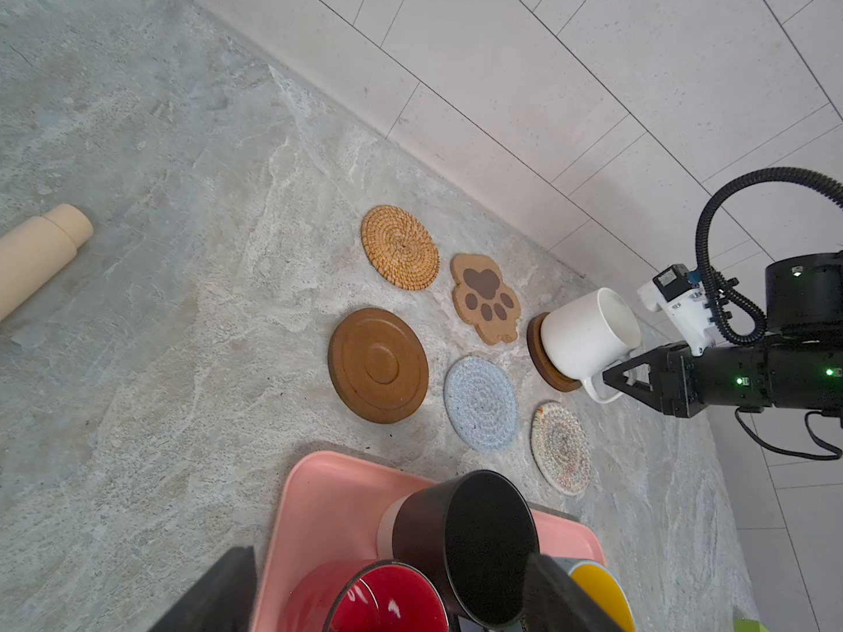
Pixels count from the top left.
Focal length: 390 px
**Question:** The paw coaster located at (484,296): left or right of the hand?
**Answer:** right

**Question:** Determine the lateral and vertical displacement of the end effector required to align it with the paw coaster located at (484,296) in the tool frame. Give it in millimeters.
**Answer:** right: 128 mm, down: 90 mm

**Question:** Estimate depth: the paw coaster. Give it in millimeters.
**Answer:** approx. 510 mm

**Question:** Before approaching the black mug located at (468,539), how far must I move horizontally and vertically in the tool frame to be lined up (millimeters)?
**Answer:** right: 65 mm, down: 185 mm

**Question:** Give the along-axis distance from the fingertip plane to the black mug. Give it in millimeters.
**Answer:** approx. 152 mm

